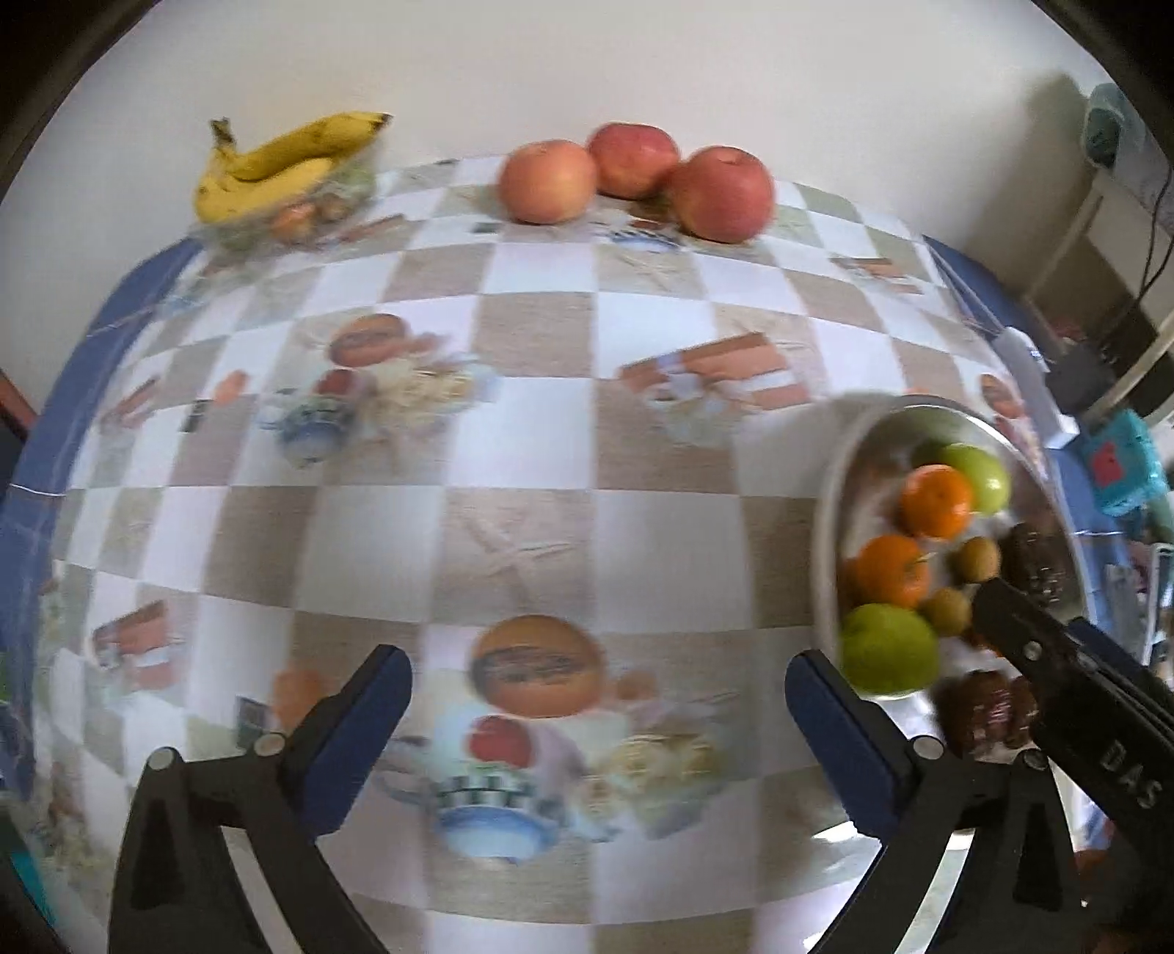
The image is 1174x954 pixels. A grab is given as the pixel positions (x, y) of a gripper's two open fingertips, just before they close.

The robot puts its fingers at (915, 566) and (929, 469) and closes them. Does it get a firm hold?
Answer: No

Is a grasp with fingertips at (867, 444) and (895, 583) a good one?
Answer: No

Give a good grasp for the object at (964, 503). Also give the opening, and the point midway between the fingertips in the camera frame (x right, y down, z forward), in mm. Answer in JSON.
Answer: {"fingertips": [[906, 450], [938, 581]], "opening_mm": 75, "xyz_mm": [170, -2, 188]}

